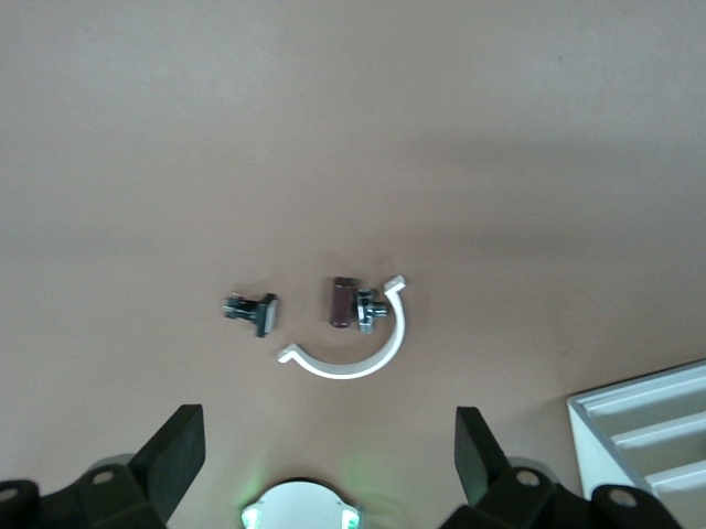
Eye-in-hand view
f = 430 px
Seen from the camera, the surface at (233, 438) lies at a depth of 645 millimetres.
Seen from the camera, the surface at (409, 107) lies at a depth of 477 millimetres.
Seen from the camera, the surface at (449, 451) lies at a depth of 667 millimetres.
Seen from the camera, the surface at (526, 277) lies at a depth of 559 millimetres.
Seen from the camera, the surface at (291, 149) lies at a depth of 491 millimetres.
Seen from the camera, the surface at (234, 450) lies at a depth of 655 millimetres.
